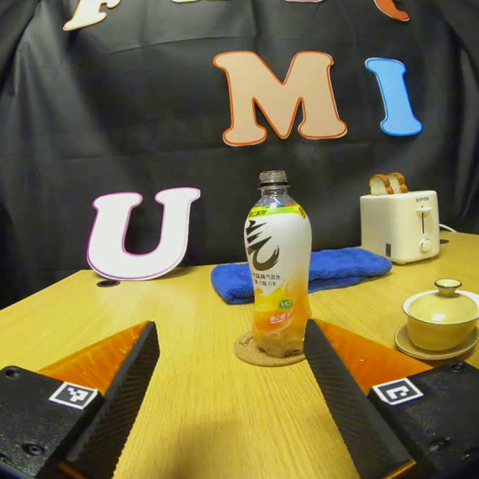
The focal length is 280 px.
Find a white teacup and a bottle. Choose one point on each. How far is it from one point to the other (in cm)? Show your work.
White teacup: at (444, 310), depth ≈ 17.9 cm
Bottle: at (278, 231), depth ≈ 23.0 cm
Gap across the image ≈ 17.0 cm
Depth gap = 23.0 − 17.9 = 5.1 cm
Straight-line distance = √(gap across the image² + depth gap²) = √(17.0² + 5.1²) = 17.7 cm
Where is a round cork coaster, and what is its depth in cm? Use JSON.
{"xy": [247, 350], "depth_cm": 26.2}
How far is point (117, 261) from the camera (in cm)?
60.7
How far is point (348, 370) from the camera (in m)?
0.09
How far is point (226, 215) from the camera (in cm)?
74.7
